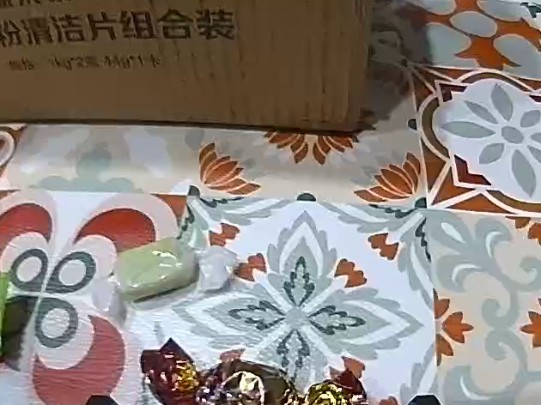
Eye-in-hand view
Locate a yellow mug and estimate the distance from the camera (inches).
I don't see a yellow mug.
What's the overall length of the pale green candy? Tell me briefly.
It comes to about 1.1 inches.
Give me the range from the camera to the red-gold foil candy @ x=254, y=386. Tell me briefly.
5.5 inches from the camera.
